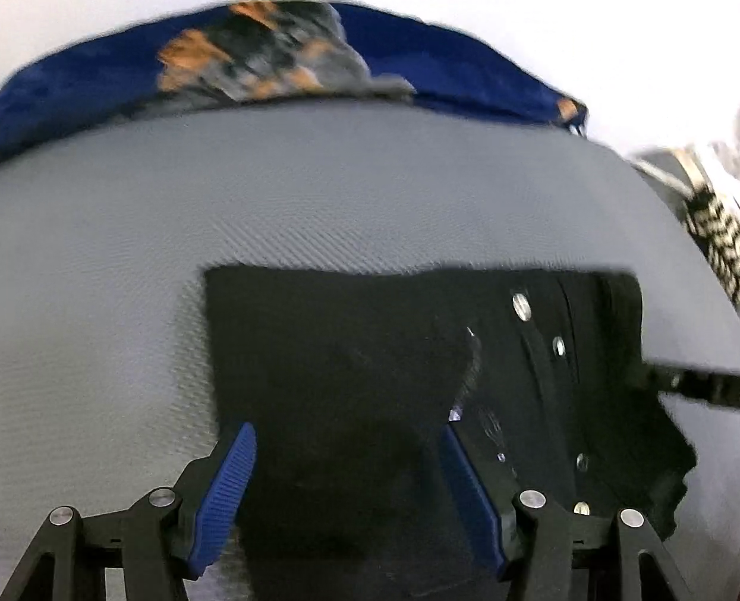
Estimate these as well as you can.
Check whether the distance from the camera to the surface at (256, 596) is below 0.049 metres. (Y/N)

N

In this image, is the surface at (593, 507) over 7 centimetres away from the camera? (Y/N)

Y

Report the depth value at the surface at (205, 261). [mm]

Roughly 221 millimetres

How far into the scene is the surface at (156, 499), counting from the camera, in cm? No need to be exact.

Roughly 7 centimetres

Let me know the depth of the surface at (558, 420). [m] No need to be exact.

Roughly 0.17 metres

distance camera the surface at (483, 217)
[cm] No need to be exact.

Roughly 30 centimetres

